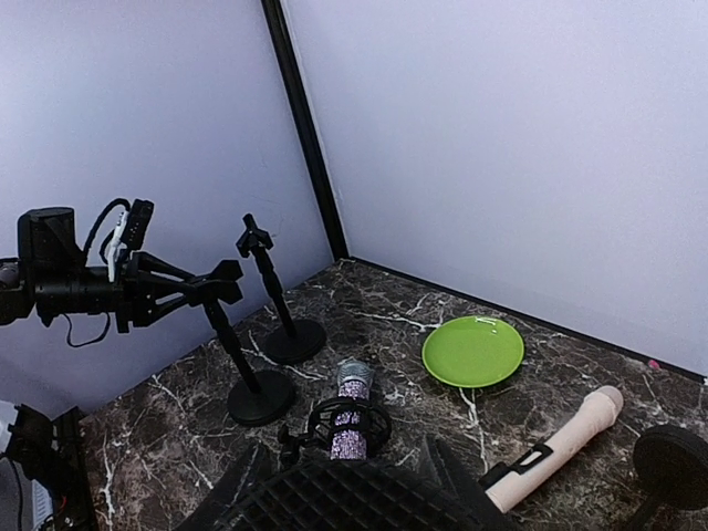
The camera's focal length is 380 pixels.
The spot at [298, 18] lies at roughly 26.4 in from the camera.
The range from the camera to the spot at [258, 127] is 29.8 in.
distance from the spot at [258, 127] to the spot at [305, 340] is roughly 17.8 in
The z-distance from the camera to the spot at [266, 240] is 21.8 in.
The depth of the spot at [305, 340] is 25.3 in.
